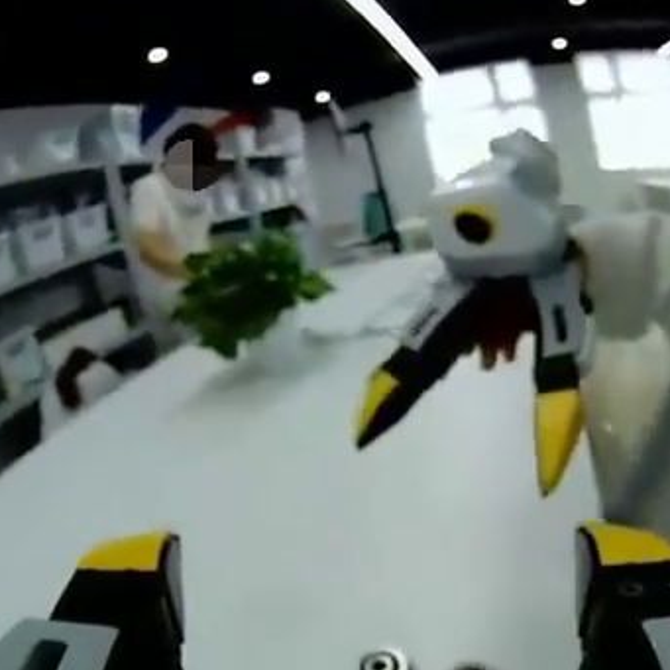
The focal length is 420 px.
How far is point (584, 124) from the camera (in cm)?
411.0
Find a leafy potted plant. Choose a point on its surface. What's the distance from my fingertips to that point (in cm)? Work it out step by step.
Where the fingertips would meet: at (381, 537), depth ≈ 11.6 cm
Leafy potted plant: at (244, 291), depth ≈ 81.0 cm
Forward = object depth − fingertip depth = 81.0 − 11.6 = 69.4 cm
Right of the fingertips ≈ -25.4 cm
Down from the fingertips ≈ -15.9 cm
Straight-line distance = √(forward² + right² + down²) = √(69.4² + (-25.4)² + (-15.9)²) = 75.6 cm
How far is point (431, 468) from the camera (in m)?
0.480
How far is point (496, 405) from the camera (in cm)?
57.2
